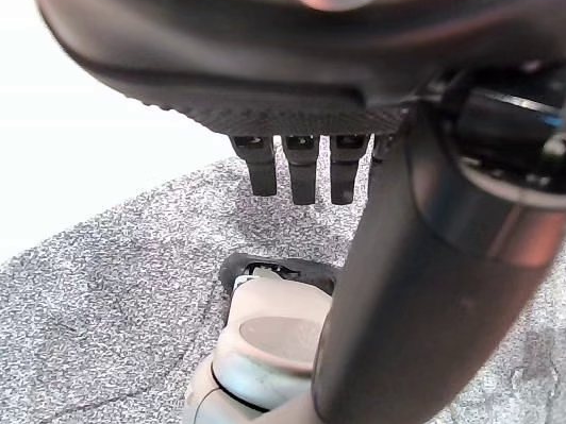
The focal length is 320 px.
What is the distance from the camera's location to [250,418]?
13.6cm

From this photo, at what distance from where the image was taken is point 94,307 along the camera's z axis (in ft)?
1.47

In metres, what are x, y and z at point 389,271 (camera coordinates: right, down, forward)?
(0.023, 0.013, 0.067)

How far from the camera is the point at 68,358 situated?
43.7 centimetres

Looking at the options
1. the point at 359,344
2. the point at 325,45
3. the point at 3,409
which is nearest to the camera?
the point at 325,45

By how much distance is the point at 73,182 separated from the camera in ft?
1.53

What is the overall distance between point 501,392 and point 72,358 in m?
0.62

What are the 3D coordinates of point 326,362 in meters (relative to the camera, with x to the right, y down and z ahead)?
(0.013, 0.046, 0.096)

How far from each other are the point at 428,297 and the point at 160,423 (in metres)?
0.49

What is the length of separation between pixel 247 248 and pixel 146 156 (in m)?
0.19

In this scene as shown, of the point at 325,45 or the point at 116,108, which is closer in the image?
the point at 325,45

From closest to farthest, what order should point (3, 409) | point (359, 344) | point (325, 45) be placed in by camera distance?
point (325, 45)
point (359, 344)
point (3, 409)

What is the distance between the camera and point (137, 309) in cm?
45.1

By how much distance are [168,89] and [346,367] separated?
0.265 feet

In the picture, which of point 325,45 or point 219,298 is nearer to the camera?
point 325,45

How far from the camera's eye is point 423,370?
0.07 metres

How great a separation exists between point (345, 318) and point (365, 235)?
0.03m

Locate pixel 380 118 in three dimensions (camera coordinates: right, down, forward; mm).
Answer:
(21, -20, 68)

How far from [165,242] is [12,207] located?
197mm

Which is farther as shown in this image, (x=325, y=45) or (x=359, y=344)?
(x=359, y=344)

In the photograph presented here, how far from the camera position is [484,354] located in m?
0.07

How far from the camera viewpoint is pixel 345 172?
6.34 inches

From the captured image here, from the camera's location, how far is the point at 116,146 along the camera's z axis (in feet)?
1.57
